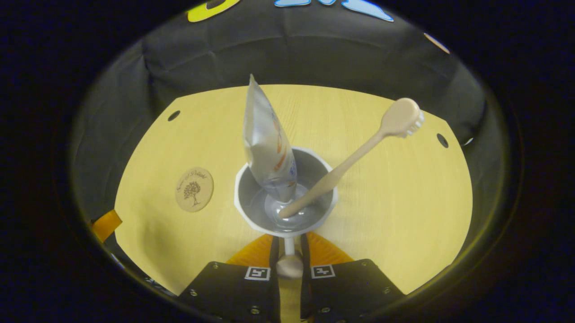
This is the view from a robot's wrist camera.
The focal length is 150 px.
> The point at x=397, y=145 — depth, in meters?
about 0.225 meters
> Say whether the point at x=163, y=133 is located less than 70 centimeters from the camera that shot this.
yes
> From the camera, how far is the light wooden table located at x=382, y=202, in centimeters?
about 18.2 centimeters
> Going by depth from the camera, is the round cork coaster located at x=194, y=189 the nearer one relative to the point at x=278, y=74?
yes
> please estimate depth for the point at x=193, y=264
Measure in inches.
about 6.8 inches
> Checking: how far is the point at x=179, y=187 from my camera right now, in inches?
about 9.7 inches
